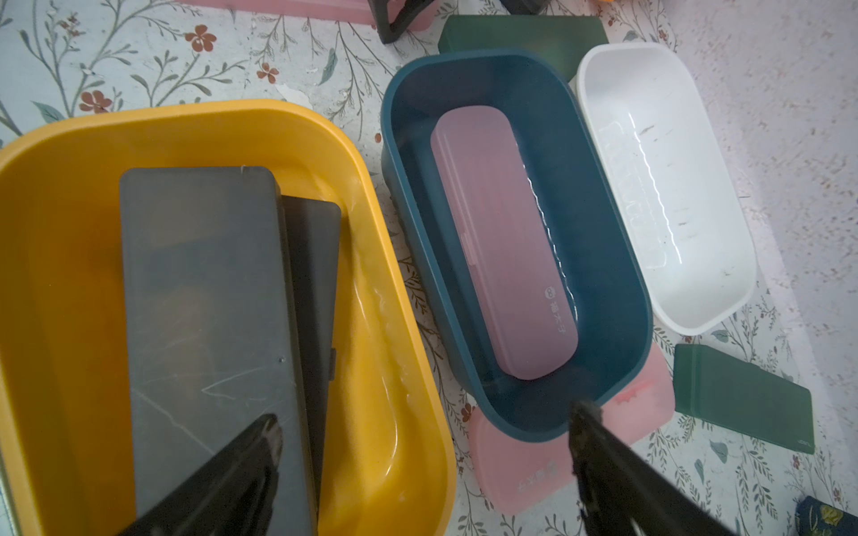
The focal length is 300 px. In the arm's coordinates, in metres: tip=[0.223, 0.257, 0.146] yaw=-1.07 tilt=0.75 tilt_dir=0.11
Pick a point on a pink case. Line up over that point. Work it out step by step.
Pink case: at (475, 148)
Spot straight below the gripper: (367, 376)
Offset right in the image ≈ 0.079 m
Offset up in the image ≈ 0.172 m
Image right, in the arm's axes = (cos(yaw), sin(yaw)) = (cos(-1.07), sin(-1.07)) = (0.480, -0.877)
Image up, in the arm's axes = (-sin(yaw), cos(yaw)) = (0.877, 0.480)
Move = offset right × image right + offset up × image up = 0.079 × (0.480, -0.877) + 0.172 × (0.877, 0.480) = (0.189, 0.013) m
Goal = tip + move = (0.223, 0.257) + (0.189, 0.013) = (0.412, 0.270) m
Length of the move = √(0.189² + 0.013²) = 0.189 m
Lined up before the move (within 0.02 m)? 0.189 ≥ 0.02, so no
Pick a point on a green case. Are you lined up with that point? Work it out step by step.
Green case: at (725, 391)
Spot straight below the gripper: (367, 376)
Offset right in the image ≈ 0.374 m
Offset up in the image ≈ -0.026 m
Image right, in the arm's axes = (cos(yaw), sin(yaw)) = (cos(-1.07), sin(-1.07)) = (0.480, -0.877)
Image up, in the arm's axes = (-sin(yaw), cos(yaw)) = (0.877, 0.480)
Move = offset right × image right + offset up × image up = 0.374 × (0.480, -0.877) + (-0.026) × (0.877, 0.480) = (0.157, -0.340) m
Goal = tip + move = (0.223, 0.257) + (0.157, -0.340) = (0.380, -0.083) m
Length of the move = √(0.157² + (-0.340)²) = 0.374 m
Lined up (within 0.02 m)? 0.374 ≥ 0.02, so no
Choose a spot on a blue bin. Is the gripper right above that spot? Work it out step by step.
Blue bin: at (507, 81)
Spot straight below the gripper: (367, 376)
Offset right in the image ≈ 0.099 m
Offset up in the image ≈ 0.221 m
Image right, in the arm's axes = (cos(yaw), sin(yaw)) = (cos(-1.07), sin(-1.07)) = (0.480, -0.877)
Image up, in the arm's axes = (-sin(yaw), cos(yaw)) = (0.877, 0.480)
Move = offset right × image right + offset up × image up = 0.099 × (0.480, -0.877) + 0.221 × (0.877, 0.480) = (0.241, 0.019) m
Goal = tip + move = (0.223, 0.257) + (0.241, 0.019) = (0.464, 0.276) m
Length of the move = √(0.241² + 0.019²) = 0.242 m
Lined up (within 0.02 m)? 0.242 ≥ 0.02, so no
